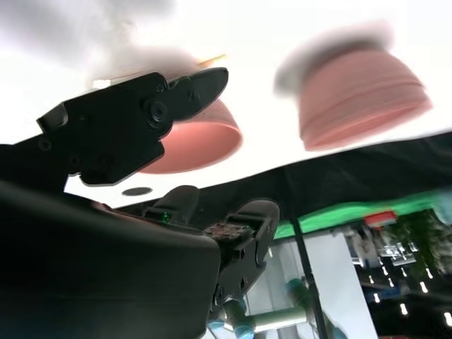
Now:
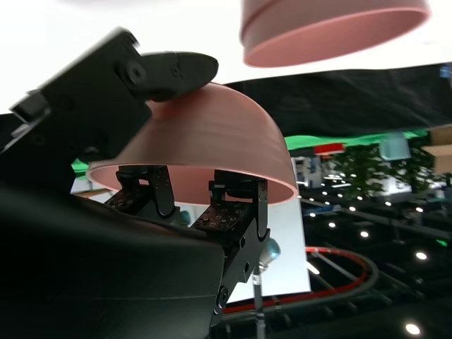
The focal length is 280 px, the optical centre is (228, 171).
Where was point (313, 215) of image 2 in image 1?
[378, 300]
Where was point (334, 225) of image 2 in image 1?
[407, 312]
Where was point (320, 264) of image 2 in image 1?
out of view
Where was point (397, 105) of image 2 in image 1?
[441, 168]
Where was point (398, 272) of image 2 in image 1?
out of view
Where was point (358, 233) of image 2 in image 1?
[441, 321]
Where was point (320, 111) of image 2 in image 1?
[364, 183]
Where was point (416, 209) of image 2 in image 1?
out of view
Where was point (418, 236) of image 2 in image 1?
out of view
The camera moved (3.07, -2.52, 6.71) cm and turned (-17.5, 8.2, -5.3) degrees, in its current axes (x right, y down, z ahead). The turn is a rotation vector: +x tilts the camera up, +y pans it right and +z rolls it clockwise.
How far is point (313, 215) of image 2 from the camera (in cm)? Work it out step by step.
In image 1: (378, 300)
Lens distortion: small
Without the rotation = (378, 300) rotated by (17.5, -8.2, 5.3) degrees = (312, 212)
Parallax in y = 212 − 215 = -3 px, too small to triangulate
Depth by eye ≈ 572.3 cm
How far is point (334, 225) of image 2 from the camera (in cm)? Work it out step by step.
In image 1: (407, 312)
Lens distortion: small
Without the rotation = (407, 312) rotated by (17.5, -8.2, 5.3) degrees = (333, 222)
Parallax in y = 222 − 225 = -3 px, too small to triangulate
Depth by eye ≈ 547.7 cm
